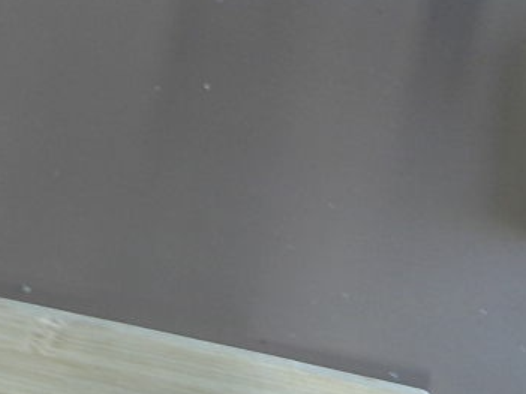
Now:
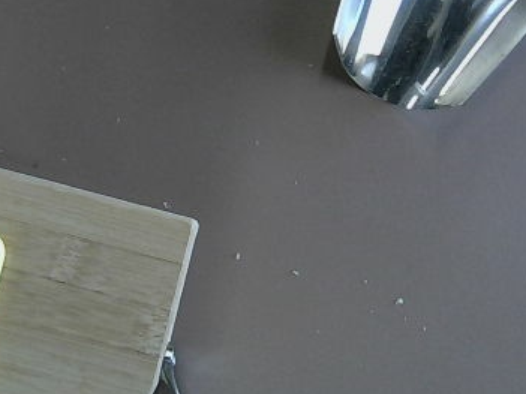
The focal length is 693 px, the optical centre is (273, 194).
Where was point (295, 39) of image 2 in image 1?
[519, 209]
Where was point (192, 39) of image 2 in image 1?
[416, 212]
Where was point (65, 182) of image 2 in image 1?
[293, 356]
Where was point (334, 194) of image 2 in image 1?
out of view
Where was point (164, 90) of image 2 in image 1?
[389, 263]
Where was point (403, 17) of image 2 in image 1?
out of view
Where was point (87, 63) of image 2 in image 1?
[312, 239]
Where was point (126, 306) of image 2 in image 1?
out of view
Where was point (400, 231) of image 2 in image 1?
out of view
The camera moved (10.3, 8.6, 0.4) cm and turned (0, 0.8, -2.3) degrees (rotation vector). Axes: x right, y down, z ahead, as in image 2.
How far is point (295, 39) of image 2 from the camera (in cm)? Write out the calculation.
Same point in image 1: (519, 209)
Lens distortion: small
With the camera's turn undone = (519, 209) rotated by (0, -0.8, 2.3) degrees = (507, 219)
Parallax in x = 507 - 295 = 212 px
Pixels from centre = 507 - 273 = 234 px
Depth = (focal length * move right - pixels from centre * move ahead) / parallax = (693 * 10.3 - 234 * 0.4) / 212 = (7137.9 - 93.6) / 212 = 7044.3 / 212 = 33.2 cm
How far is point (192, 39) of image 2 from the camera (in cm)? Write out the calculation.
Same point in image 1: (416, 212)
Lens distortion: small
With the camera's turn undone = (416, 212) rotated by (0, -0.8, 2.3) degrees = (405, 217)
Parallax in x = 405 - 192 = 213 px
Pixels from centre = 405 - 273 = 132 px
Depth = (focal length * move right - pixels from centre * move ahead) / parallax = (693 * 10.3 - 132 * 0.4) / 213 = (7137.9 - 52.8) / 213 = 7085.1 / 213 = 33.3 cm
